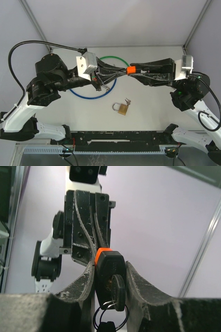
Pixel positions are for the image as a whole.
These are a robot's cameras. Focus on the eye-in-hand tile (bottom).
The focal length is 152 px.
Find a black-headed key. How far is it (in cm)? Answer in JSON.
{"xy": [118, 287], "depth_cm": 10.7}
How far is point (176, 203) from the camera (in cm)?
79.7
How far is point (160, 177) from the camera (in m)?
0.748
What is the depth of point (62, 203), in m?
0.713
